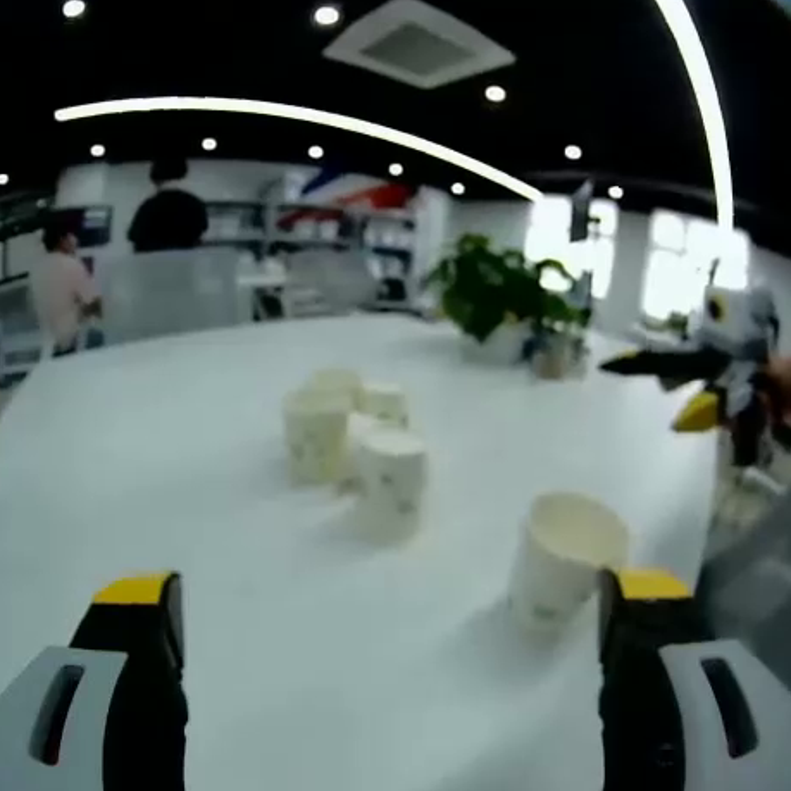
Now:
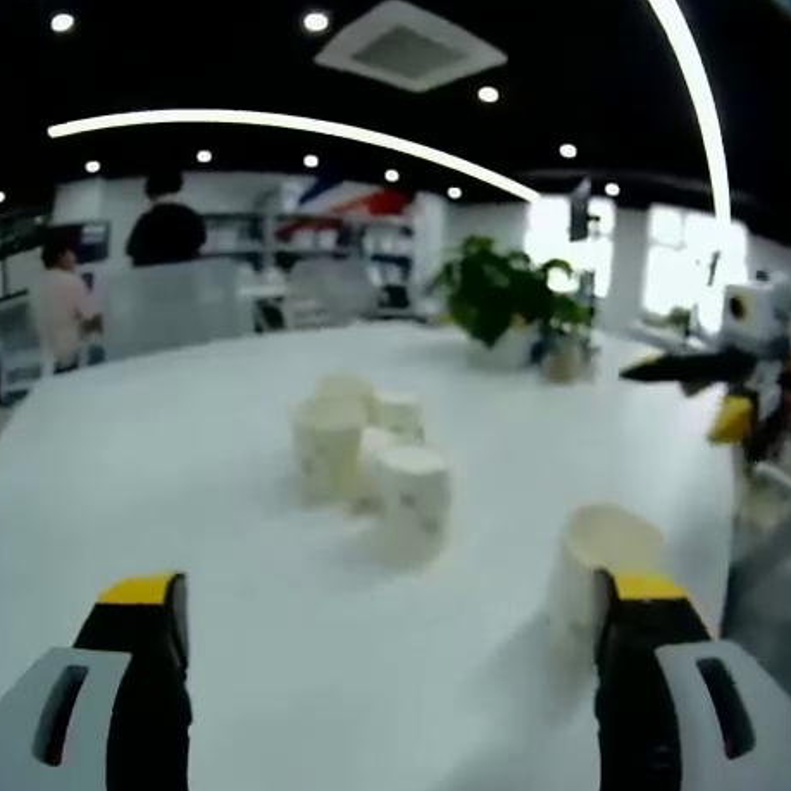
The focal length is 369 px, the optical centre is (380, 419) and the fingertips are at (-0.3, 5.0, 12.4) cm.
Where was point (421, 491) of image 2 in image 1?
[399, 472]
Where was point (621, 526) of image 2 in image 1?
[586, 514]
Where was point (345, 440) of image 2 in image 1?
[332, 425]
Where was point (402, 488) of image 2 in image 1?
[382, 469]
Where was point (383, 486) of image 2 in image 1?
[365, 467]
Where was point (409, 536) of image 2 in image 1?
[387, 517]
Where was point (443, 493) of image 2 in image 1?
[420, 475]
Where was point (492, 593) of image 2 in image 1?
[463, 575]
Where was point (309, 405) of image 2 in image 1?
[300, 394]
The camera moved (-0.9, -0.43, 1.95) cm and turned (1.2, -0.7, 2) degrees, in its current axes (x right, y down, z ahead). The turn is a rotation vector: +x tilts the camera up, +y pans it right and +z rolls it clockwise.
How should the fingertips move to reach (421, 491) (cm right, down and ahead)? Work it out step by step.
In image 1: (399, 472)
Lens distortion: small
Corrected for the turn = (399, 472) rotated by (-1.2, 0.7, -2) degrees = (406, 479)
Disparity in x = 406 - 421 = -15 px
Pixels from centre = 406 - 380 = 26 px
Depth = (focal length × move right - pixels from centre × move ahead) / disparity = (369 × (-0.9) - 26 × 1.95) / (-15) = (-332.1 - 50.7) / (-15) = -382.8 / (-15) = 25.5 cm
Right of the camera = (x - centre x) × depth / focal length = (421 - 380) × 25.5 / 369 = 2.8 cm
Down from the camera = (y - centre y) × depth / focal length = (491 - 419) × 25.5 / 369 = 5.0 cm
Offset = (right, down, depth) - fingertips = (2.8, 5.0, 25.5) - (-0.3, 5.0, 12.4) = (3.1, 0.0, 13.1) cm
Between the fingers? no
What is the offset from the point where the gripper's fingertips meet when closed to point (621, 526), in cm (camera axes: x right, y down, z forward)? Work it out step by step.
In image 1: (586, 514)
Lens distortion: too large to triangulate
Depth ≈ 18.4 cm
Right of the camera ≈ 14.8 cm
Down from the camera ≈ 6.6 cm
Offset = (right, down, depth) - fingertips = (14.8, 6.6, 18.4) - (-0.3, 5.0, 12.4) = (15.1, 1.6, 6.0) cm
Between the fingers? no
